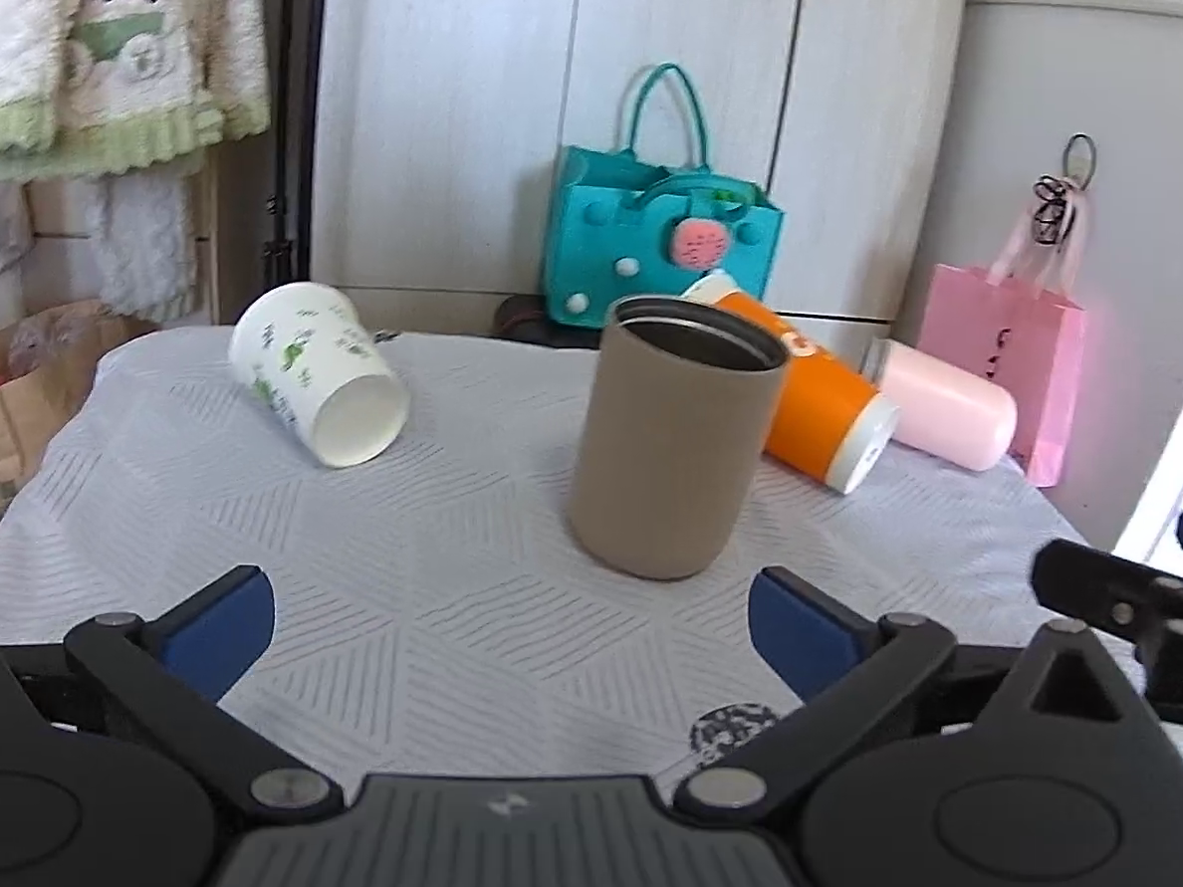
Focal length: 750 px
Before the grasp: does the taupe metal-lined cup fit within a 5 cm grip aperture? (yes/no)
no
Find which of the pink tumbler and the teal felt bag seen at x=634, y=227 lies farther from the camera.
the teal felt bag
What's the camera depth reading for the pink paper bag seen at x=1000, y=326 in centimeters?
roughly 91.9 cm
How long is the taupe metal-lined cup at its longest point in centimeters?
roughly 11.8 cm
